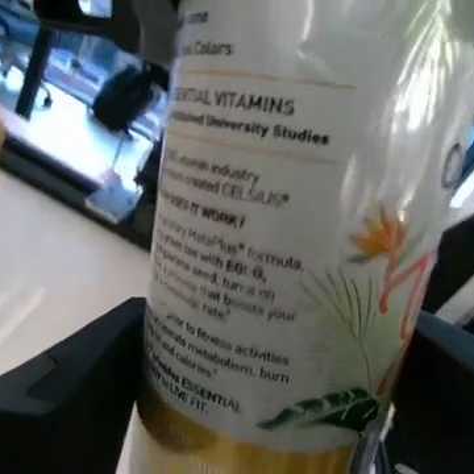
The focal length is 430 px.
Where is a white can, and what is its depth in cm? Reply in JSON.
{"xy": [328, 87], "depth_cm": 6.1}
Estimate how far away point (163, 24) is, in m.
0.128
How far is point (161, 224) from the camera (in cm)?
8.1
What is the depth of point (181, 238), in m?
0.076
